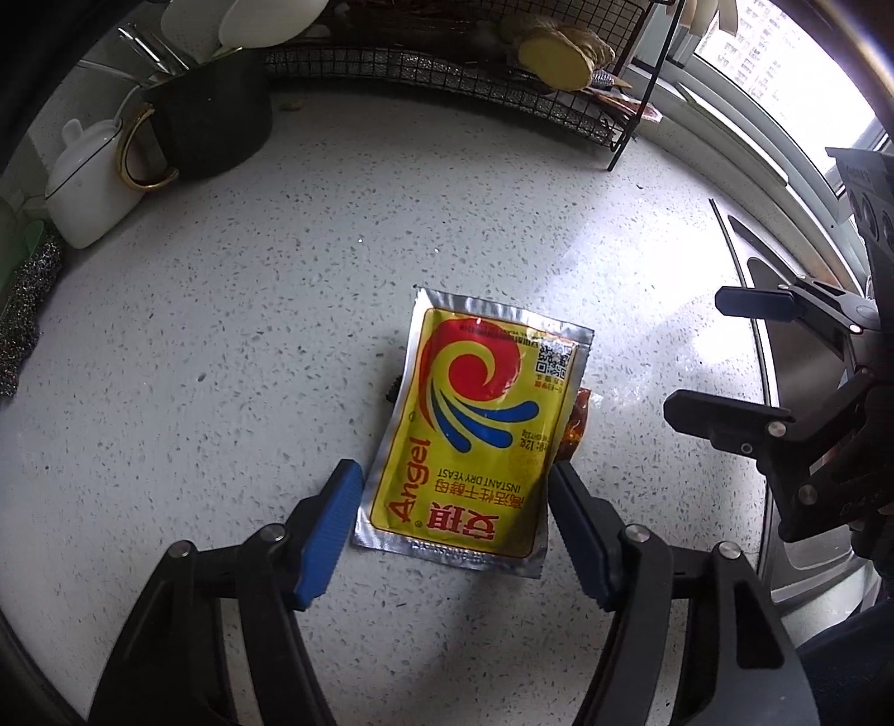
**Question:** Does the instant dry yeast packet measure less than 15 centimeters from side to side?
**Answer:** yes

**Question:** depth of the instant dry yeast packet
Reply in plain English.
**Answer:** The instant dry yeast packet is at a depth of 11.5 centimeters.

